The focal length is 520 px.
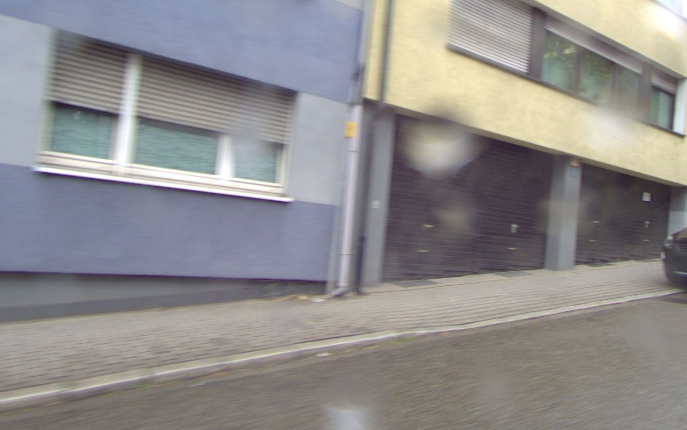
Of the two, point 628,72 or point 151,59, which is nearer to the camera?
point 151,59

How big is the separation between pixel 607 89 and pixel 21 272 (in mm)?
11650

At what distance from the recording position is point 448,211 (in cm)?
935

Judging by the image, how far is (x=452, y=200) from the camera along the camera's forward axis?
9421mm

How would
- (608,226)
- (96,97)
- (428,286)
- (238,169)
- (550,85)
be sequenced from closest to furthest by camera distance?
(96,97)
(238,169)
(428,286)
(550,85)
(608,226)

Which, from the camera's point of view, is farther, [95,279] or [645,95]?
[645,95]

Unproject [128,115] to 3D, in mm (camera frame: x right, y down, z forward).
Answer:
(-2497, -1117, 6096)

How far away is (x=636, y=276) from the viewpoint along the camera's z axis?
10.00 meters

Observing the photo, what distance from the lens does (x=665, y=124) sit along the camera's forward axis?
1302cm

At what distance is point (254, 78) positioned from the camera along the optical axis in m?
6.76

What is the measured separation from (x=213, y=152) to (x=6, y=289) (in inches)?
105

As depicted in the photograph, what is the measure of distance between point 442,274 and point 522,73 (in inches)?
153

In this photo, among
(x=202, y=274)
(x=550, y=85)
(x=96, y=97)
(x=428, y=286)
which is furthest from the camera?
(x=550, y=85)

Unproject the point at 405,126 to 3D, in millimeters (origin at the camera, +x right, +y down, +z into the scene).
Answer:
(1020, -1392, 8548)

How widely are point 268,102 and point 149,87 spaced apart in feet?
5.08

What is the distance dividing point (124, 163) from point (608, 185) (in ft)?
35.3

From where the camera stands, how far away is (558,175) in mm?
10786

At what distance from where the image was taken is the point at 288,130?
283 inches

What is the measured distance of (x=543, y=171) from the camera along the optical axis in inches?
425

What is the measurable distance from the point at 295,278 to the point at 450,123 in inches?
152

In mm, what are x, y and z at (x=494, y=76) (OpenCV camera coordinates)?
(2670, -2351, 9131)

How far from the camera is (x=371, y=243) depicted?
8.06 metres

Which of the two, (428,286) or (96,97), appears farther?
(428,286)
